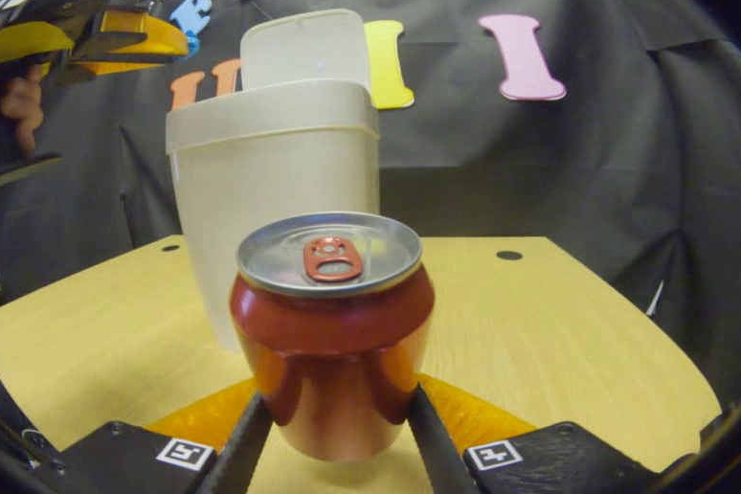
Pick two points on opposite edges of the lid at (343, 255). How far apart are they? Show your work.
Physical size ≈ 5.5 cm
Edges: (236, 255), (420, 255)
Size in the image = 420 - 236 = 184 px
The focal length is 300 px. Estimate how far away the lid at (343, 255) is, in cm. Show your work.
Depth = focal length * physical size / size in the image = 300 * 5.5 / 184 = 9.0 cm
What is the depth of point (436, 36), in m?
0.559
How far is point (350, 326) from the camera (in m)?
0.076
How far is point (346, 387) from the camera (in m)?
0.082
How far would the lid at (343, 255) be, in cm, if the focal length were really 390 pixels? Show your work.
Depth = focal length * physical size / size in the image = 390 * 5.5 / 184 = 11.7 cm
